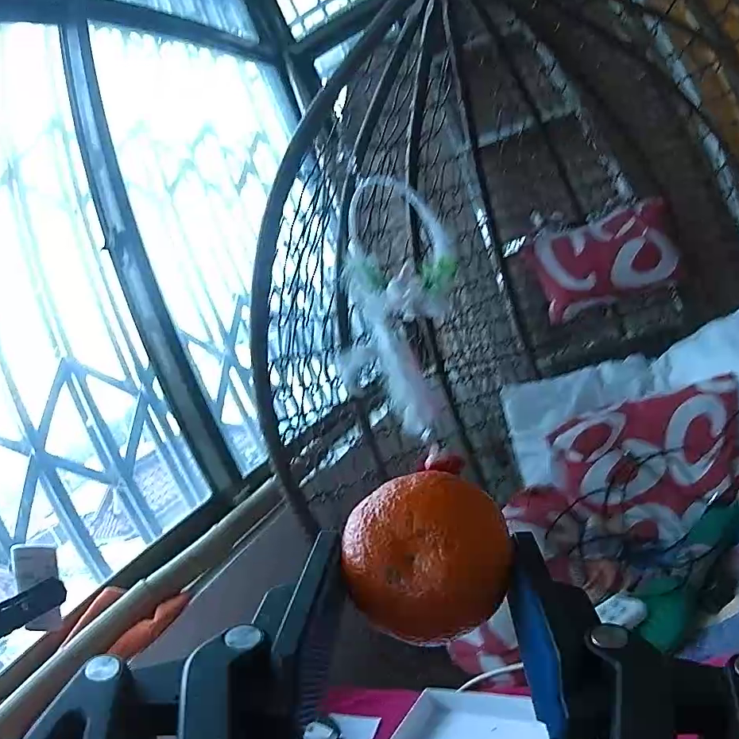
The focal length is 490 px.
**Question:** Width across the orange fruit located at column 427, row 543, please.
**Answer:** Somewhere near 3.8 centimeters.

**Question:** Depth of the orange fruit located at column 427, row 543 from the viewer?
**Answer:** I'd say 10.2 centimeters.

